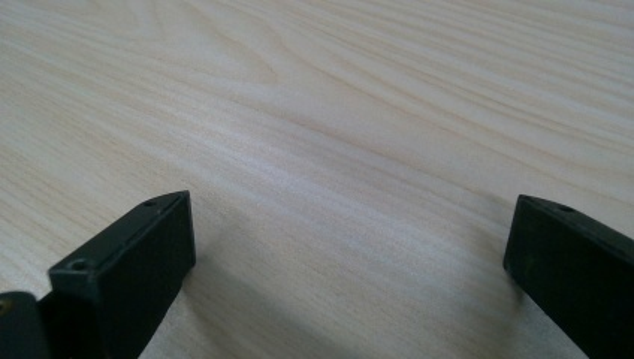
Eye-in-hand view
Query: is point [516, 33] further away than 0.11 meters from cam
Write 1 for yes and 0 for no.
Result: 1
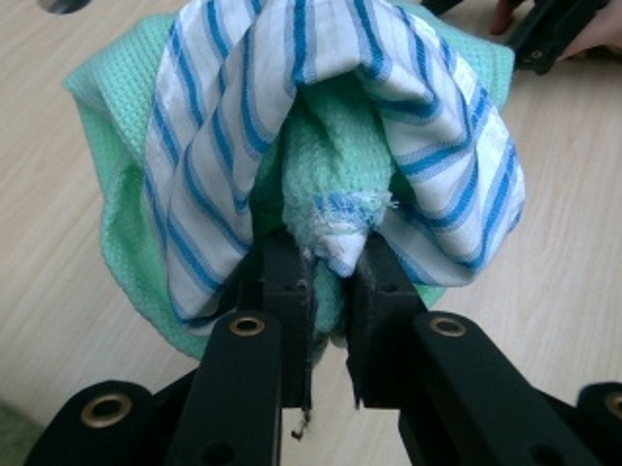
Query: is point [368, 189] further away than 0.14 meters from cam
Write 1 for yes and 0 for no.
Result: 0
